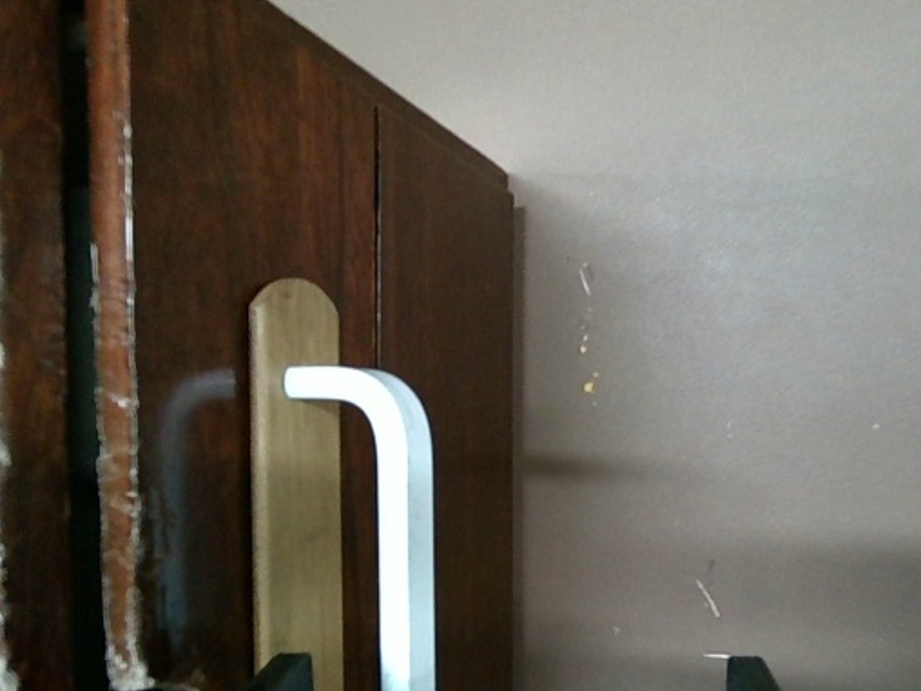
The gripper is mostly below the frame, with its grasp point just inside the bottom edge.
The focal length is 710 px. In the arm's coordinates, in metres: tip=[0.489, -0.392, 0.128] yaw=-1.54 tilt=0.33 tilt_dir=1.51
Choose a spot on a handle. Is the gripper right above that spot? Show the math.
Handle: at (407, 601)
Going straight down, the gripper lands at: (648, 536)
Error right in the picture ≈ -0.020 m
Error up in the picture ≈ 0.020 m, ignoring height (the point only appears below the landing spot because of the viewpoint)
Picture right, in the arm's axes = (cos(yaw), sin(yaw)) = (cos(-1.54), sin(-1.54)) = (0.031, -1.000)
Picture up, in the arm's axes = (-sin(yaw), cos(yaw)) = (1.000, 0.031)
Move = error right × picture right + error up × picture up = -0.020 × (0.031, -1.000) + 0.020 × (1.000, 0.031) = (0.019, 0.021) m
New position = tip + move = (0.489, -0.392) + (0.019, 0.021) = (0.508, -0.371) m
Distance to move = √(0.019² + 0.021²) = 0.028 m
Lined up (within 0.02 m)? 0.028 ≥ 0.02, so no
